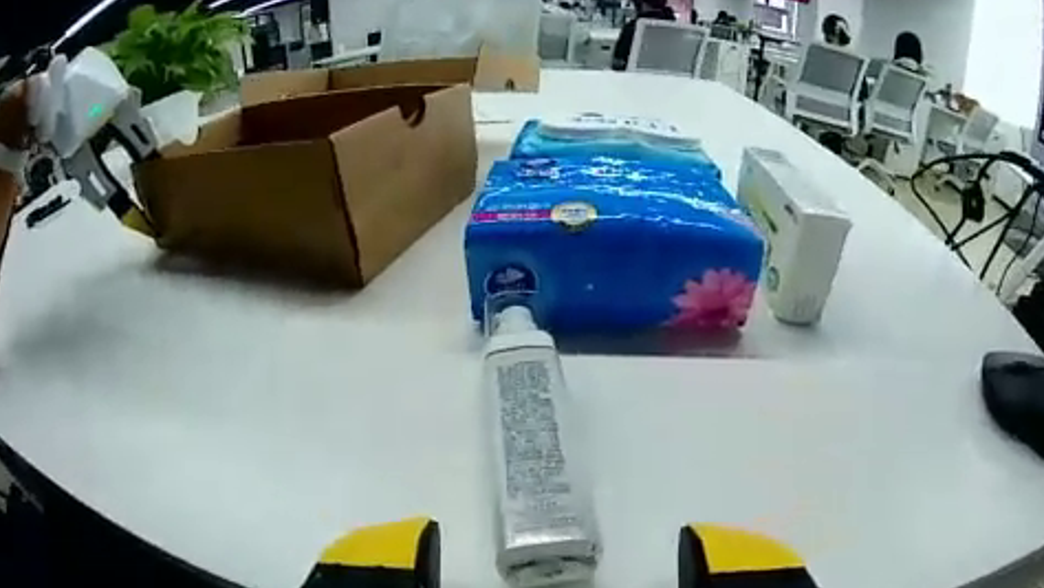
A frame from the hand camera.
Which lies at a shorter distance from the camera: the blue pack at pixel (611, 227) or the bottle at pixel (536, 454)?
The bottle

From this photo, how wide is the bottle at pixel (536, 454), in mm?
Roughly 26 mm

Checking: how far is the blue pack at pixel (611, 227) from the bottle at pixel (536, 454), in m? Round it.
Roughly 0.11 m

